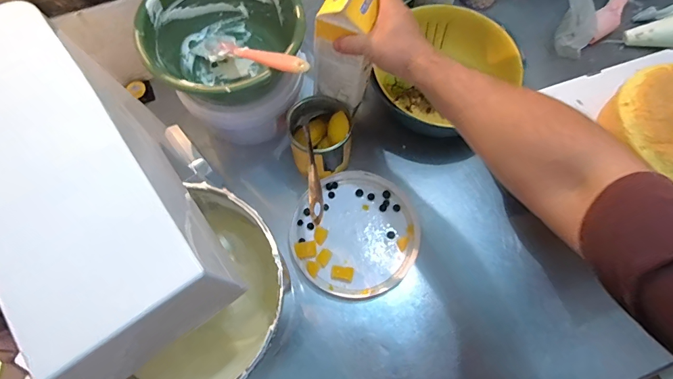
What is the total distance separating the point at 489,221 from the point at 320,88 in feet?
1.146

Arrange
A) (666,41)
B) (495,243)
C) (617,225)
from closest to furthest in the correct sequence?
(617,225) → (495,243) → (666,41)

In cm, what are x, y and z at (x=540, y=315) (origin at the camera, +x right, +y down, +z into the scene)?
(31.3, 19.3, 58.9)

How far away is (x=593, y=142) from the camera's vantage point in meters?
0.330

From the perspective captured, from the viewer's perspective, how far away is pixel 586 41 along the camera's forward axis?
735mm

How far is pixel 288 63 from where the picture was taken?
48.0 cm

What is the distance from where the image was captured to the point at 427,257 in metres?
0.670

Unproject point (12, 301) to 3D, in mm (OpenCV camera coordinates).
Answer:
(-222, 77, 268)

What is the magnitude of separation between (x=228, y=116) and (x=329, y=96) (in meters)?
0.162

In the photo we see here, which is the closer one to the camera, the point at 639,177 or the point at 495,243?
the point at 639,177

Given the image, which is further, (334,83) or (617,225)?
(334,83)

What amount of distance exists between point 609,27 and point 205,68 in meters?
0.776

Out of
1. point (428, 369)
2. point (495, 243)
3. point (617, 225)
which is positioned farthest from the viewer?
point (495, 243)

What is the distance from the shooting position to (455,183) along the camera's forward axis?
26.55 inches

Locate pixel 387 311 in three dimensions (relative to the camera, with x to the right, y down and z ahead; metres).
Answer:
(0.078, 0.185, 0.585)

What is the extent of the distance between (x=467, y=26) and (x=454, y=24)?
0.024 meters

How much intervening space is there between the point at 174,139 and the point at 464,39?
53.5 centimetres

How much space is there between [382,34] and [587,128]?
0.237 metres

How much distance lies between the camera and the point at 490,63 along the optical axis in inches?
27.98

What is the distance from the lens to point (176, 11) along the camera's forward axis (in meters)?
0.606

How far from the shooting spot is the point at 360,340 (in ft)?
1.871

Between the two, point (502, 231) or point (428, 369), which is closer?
point (428, 369)

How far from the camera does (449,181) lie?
2.219 ft
